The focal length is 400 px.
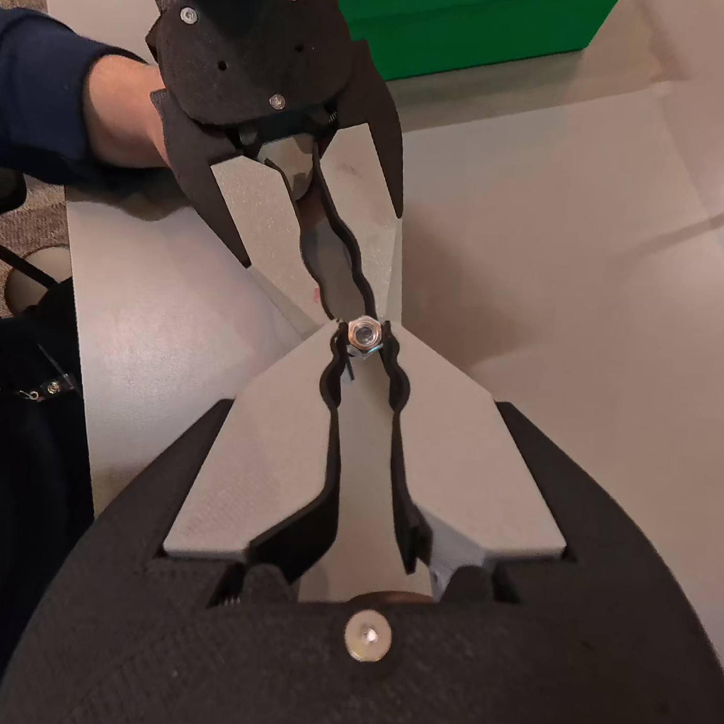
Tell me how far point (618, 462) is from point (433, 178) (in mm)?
230

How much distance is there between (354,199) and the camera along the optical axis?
0.163 metres

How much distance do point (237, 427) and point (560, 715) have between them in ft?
0.230

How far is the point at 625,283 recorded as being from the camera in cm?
27.5

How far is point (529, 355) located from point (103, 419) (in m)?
0.271

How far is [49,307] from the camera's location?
435mm

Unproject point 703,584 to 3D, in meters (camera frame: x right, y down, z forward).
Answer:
(0.197, 0.128, 0.227)

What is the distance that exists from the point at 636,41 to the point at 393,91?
0.215m

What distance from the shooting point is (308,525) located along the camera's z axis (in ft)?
0.227

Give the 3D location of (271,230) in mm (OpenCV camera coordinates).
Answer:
(-36, -53, 158)

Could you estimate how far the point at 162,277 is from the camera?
10.54 inches

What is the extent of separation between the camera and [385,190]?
0.165 meters

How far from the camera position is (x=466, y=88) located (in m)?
0.316

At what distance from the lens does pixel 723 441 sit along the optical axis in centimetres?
24.8

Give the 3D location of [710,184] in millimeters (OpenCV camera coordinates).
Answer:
(264, -134, 297)

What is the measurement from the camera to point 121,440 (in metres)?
0.240
